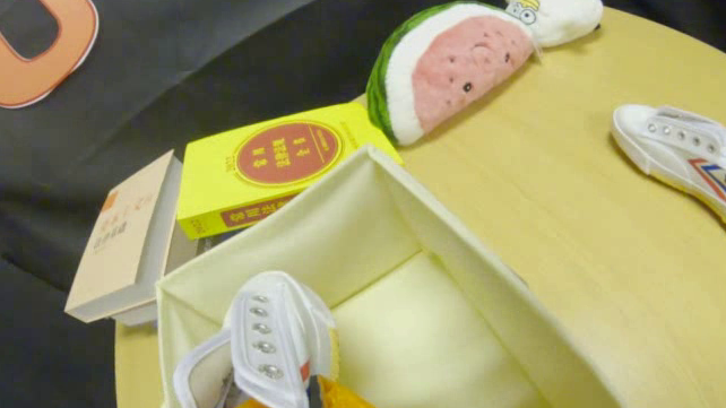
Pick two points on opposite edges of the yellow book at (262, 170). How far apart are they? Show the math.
Real size ≈ 26.5 cm
Edges: (180, 195), (385, 134)
Size in pixels = √((385 − 180)² + (195 − 134)²) = 214 px
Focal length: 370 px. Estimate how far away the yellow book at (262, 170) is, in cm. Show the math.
Depth = focal length × real size / size in pixels = 370 × 26.5 / 214 = 45.8 cm
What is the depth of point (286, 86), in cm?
65.8
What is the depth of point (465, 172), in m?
0.392
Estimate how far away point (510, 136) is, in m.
0.395
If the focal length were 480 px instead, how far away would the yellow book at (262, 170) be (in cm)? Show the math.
Depth = focal length × real size / size in pixels = 480 × 26.5 / 214 = 59.4 cm
